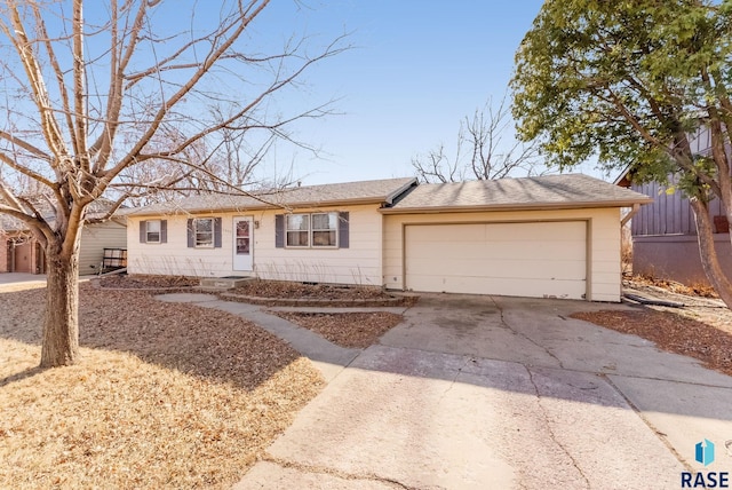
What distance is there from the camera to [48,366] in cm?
374

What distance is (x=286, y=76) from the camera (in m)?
3.68

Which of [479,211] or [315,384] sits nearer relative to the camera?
[315,384]

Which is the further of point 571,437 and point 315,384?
point 315,384

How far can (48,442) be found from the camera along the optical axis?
8.22ft

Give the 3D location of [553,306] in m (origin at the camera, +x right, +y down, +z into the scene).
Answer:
(4.34, 1.42, 7.66)

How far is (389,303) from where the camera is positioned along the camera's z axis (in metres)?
7.81

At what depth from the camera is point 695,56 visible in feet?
16.5

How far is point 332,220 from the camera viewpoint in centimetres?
1002

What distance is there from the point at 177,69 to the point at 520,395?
501 centimetres

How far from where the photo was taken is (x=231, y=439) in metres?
2.65

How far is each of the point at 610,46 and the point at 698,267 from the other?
8.15 m

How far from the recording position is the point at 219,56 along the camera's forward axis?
133 inches

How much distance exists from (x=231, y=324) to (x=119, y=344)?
1.63 metres

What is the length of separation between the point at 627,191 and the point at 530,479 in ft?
26.8

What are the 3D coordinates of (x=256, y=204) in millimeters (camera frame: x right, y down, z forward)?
(-3120, -1160, 9430)

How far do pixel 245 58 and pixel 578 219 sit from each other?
8334mm

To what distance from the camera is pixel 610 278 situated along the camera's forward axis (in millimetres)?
8086

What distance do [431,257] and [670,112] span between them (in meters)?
6.04

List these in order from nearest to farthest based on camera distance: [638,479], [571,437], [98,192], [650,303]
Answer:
[638,479], [571,437], [98,192], [650,303]

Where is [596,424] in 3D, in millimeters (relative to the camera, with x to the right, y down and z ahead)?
(2028, 1575, 2904)

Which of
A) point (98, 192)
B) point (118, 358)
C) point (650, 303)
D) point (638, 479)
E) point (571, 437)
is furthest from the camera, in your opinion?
point (650, 303)

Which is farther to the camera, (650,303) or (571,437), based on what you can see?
(650,303)
